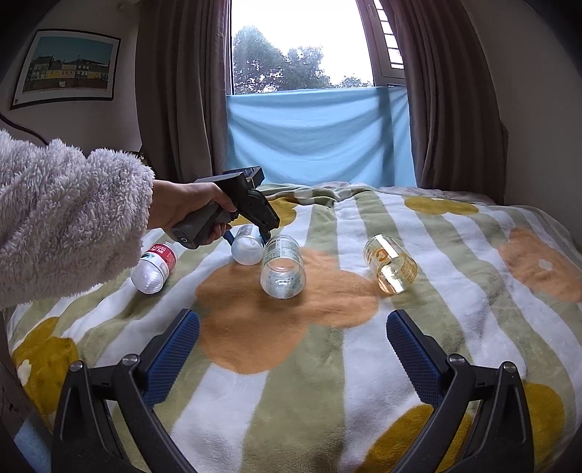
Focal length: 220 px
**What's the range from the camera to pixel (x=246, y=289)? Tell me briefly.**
Looking through the camera, pixel (x=246, y=289) is about 33.4 cm away.

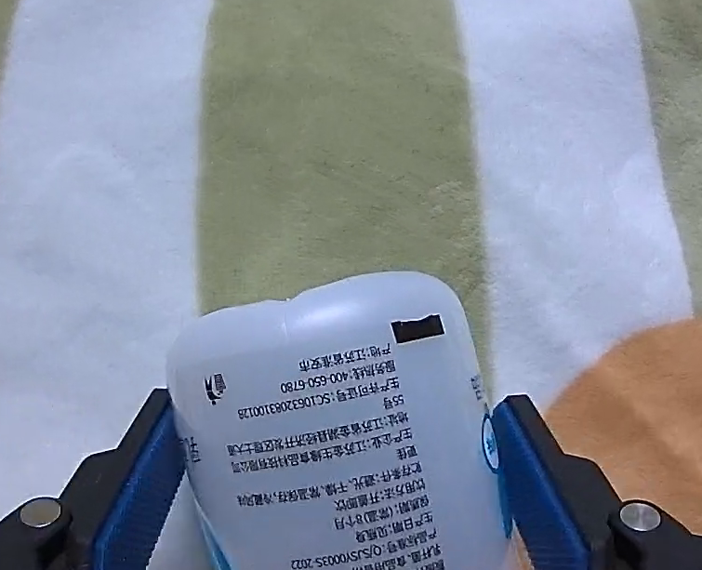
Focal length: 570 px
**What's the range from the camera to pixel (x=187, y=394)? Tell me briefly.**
Looking through the camera, pixel (x=187, y=394) is about 9.5 cm away.

